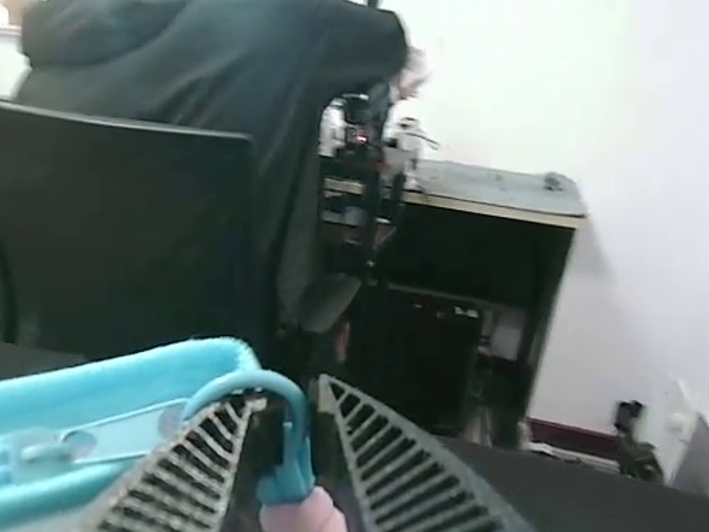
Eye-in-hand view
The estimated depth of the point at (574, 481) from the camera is 0.42 m.
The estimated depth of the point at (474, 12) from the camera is 1.72 m.
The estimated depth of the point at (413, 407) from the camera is 1.71 m.
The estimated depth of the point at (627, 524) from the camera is 0.38 m.
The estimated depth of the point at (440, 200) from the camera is 1.49 m.
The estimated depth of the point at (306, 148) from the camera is 0.89 m.
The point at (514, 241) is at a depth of 1.62 m.
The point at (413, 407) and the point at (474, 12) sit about 1.06 m from each other.
